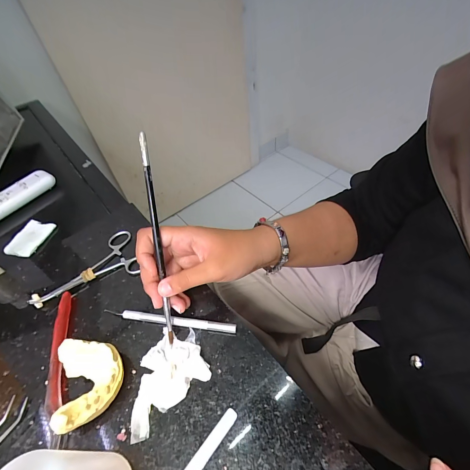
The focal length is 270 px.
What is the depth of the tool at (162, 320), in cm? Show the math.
Opposite edges: (103, 311), (236, 329)
Actual size parallel to the image plane ≈ 13.1 cm
Size in pixels = sqrt((236 - 103)^2 + (329 - 311)^2) = 134 px
Distance from the camera = focal length * actual size / size in pixels = 270 * 13.1 / 134 = 26.4 cm
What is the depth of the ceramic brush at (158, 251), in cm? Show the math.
Opposite edges: (141, 132), (171, 344)
Actual size parallel to the image plane ≈ 19.1 cm
Size in pixels = sqrt((171 - 141)^2 + (344 - 132)^2) = 214 px
Distance from the camera = focal length * actual size / size in pixels = 270 * 19.1 / 214 = 24.1 cm
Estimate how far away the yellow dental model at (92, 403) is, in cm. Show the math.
Opposite edges: (67, 338), (67, 433)
Actual size parallel to the image plane ≈ 8.0 cm
Size in pixels = 433 - 338 = 95 px
Distance from the camera = focal length * actual size / size in pixels = 270 * 8.0 / 95 = 22.7 cm
